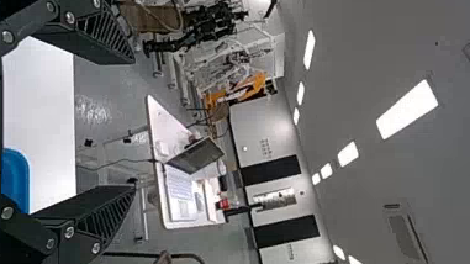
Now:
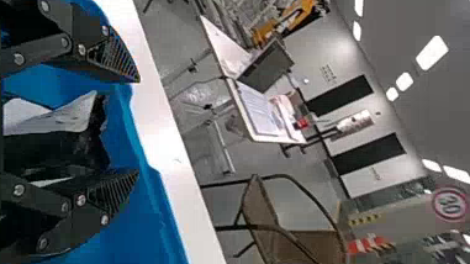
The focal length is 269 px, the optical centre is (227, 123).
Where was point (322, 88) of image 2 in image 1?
[258, 158]
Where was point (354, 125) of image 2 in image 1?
[280, 200]
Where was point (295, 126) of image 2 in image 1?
[217, 206]
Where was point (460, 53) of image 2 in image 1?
[366, 161]
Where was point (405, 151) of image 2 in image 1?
[319, 234]
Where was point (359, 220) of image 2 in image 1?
out of view
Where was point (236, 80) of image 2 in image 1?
[164, 164]
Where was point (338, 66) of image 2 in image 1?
[275, 142]
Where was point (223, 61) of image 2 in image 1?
[158, 142]
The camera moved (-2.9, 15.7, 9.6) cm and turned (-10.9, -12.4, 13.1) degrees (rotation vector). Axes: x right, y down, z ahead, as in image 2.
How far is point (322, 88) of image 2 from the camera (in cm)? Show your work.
In image 1: (258, 158)
Lens distortion: small
Without the rotation = (258, 158) rotated by (10.9, 12.4, -13.1) degrees = (321, 92)
Parallax in y = 92 − 88 = 4 px, too small to triangulate
Estimated depth ≈ 807.3 cm
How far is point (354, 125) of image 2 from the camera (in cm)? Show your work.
In image 1: (280, 200)
Lens distortion: small
Without the rotation = (280, 200) rotated by (10.9, 12.4, -13.1) degrees = (352, 130)
Parallax in y = 130 − 125 = 5 px, too small to triangulate
Estimated depth ≈ 821.6 cm
